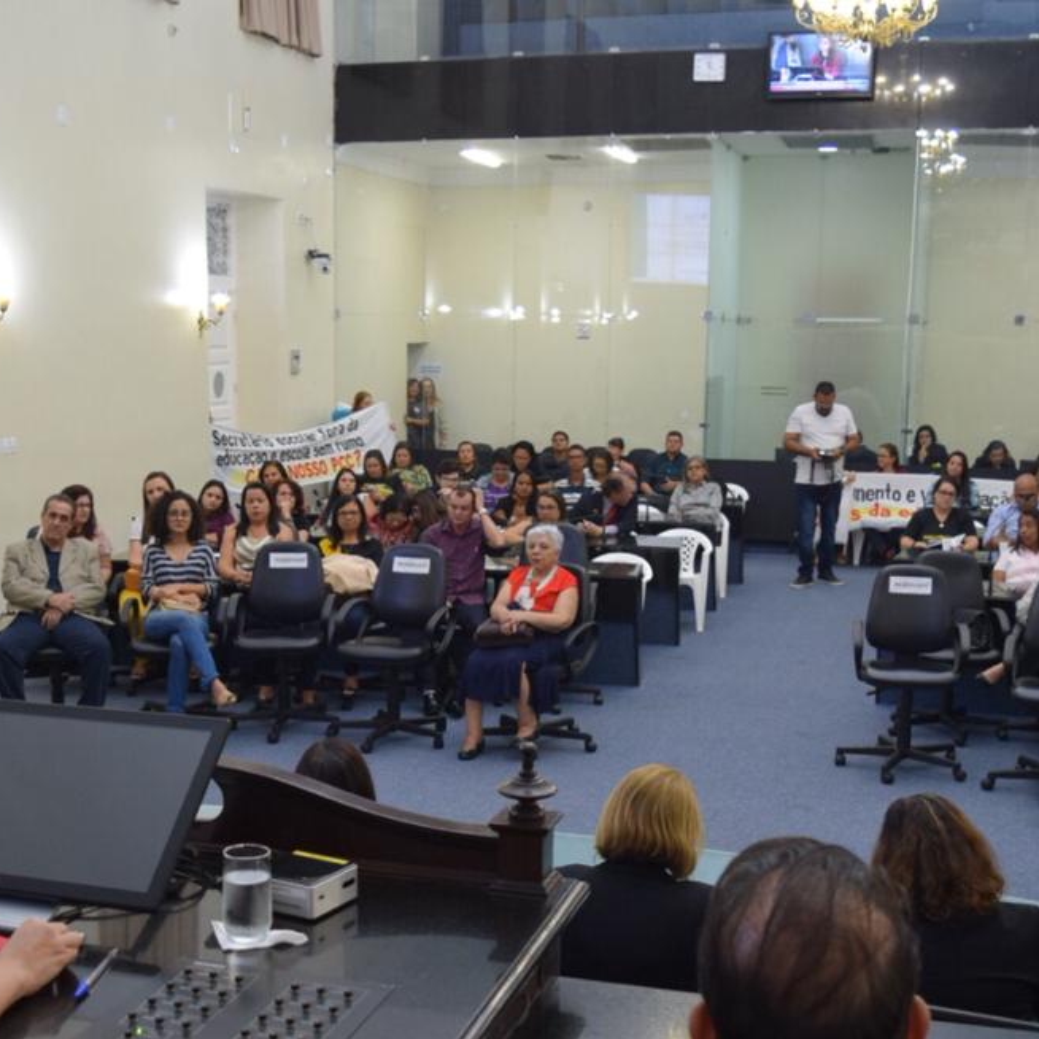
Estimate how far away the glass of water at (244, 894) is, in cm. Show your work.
Opposite edges: (248, 843), (247, 946)
Actual size ~ 14.4 cm
Size in pixels = sqrt((248 - 247)**2 + (946 - 843)**2) = 103 px
Focal length ~ 1700 px
Depth = focal length * actual size / size in pixels = 1700 * 14.4 / 103 = 237.7 cm
